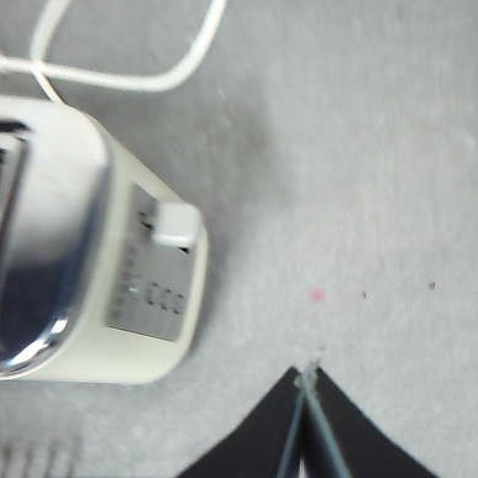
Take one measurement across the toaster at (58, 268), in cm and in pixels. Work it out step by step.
Physical size ≈ 14.8 cm
Endpoints: (58, 104), (58, 379)
Size in pixels = 379 − 104 = 275 px
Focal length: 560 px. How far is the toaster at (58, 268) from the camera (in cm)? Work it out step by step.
Depth = focal length × physical size ÷ size in pixels = 560 × 14.8 ÷ 275 = 30.1 cm
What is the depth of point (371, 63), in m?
0.47
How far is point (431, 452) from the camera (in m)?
0.40
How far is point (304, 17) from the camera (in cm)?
49.2
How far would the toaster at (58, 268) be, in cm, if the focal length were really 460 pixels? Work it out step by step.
Depth = focal length × physical size ÷ size in pixels = 460 × 14.8 ÷ 275 = 24.8 cm
